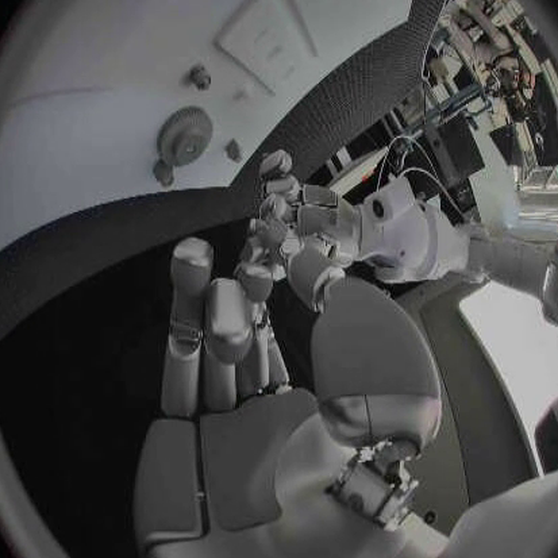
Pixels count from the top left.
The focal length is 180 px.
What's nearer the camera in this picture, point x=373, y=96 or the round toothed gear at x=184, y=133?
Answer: the round toothed gear at x=184, y=133
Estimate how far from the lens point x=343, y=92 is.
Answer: 259 mm
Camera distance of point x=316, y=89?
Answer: 223 mm
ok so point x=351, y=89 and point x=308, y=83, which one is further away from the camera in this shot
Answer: point x=351, y=89
